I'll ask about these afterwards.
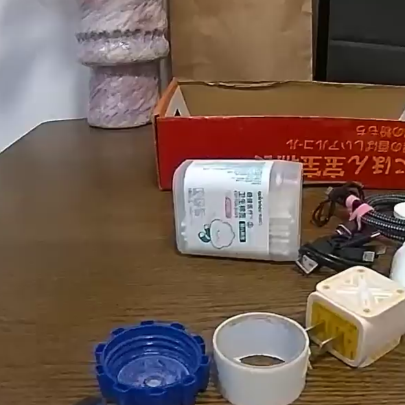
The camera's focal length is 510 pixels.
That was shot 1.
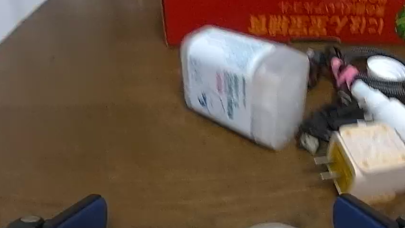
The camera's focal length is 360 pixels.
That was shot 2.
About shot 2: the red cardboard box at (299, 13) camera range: 355 millimetres
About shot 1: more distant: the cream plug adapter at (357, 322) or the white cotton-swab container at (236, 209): The white cotton-swab container
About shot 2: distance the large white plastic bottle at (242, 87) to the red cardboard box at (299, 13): 168 millimetres
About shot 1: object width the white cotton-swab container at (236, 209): 84 millimetres
